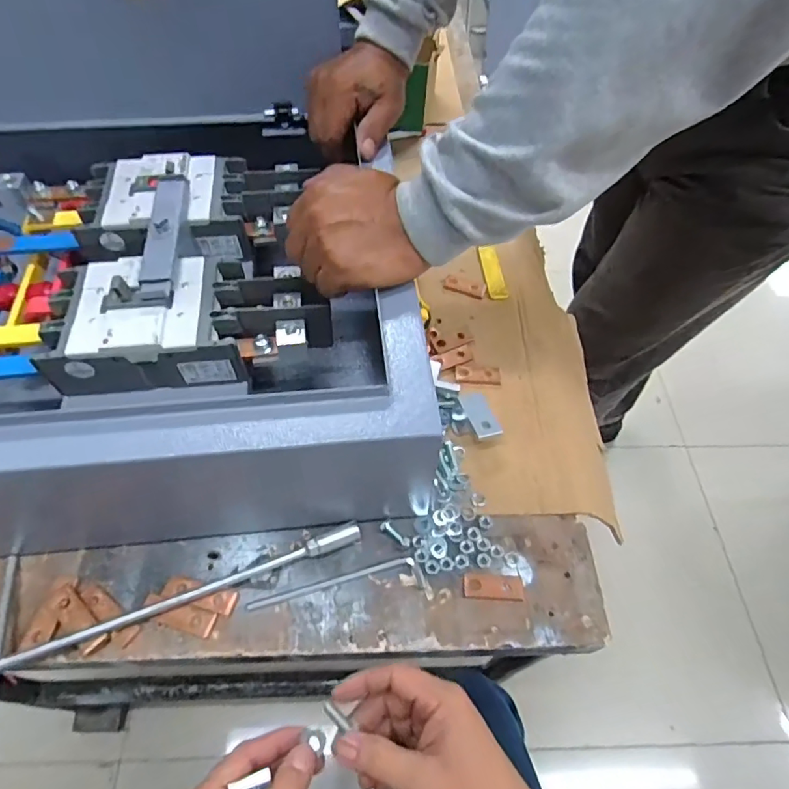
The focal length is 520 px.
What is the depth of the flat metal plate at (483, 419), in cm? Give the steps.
Edges: (468, 392), (491, 438)
True size ≈ 4.9 cm
Apparent size = sqrt((491 - 468)^2 + (438 - 392)^2) = 51 px
Distance = focal length * true size / apparent size = 520 * 4.9 / 51 = 50.0 cm
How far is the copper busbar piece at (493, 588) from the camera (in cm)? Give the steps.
Edges: (462, 585), (524, 588)
True size ≈ 5.1 cm
Apparent size = sqrt((524 - 462)^2 + (588 - 585)^2) = 62 px
Distance = focal length * true size / apparent size = 520 * 5.1 / 62 = 42.8 cm
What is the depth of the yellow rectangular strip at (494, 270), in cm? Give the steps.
Edges: (486, 246), (499, 300)
True size ≈ 6.6 cm
Apparent size = sqrt((499 - 486)^2 + (300 - 246)^2) = 56 px
Distance = focal length * true size / apparent size = 520 * 6.6 / 56 = 61.3 cm
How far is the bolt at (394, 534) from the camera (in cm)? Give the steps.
Edges: (381, 523), (411, 546)
True size ≈ 3.3 cm
Apparent size = sqrt((411 - 381)^2 + (546 - 523)^2) = 38 px
Distance = focal length * true size / apparent size = 520 * 3.3 / 38 = 45.2 cm
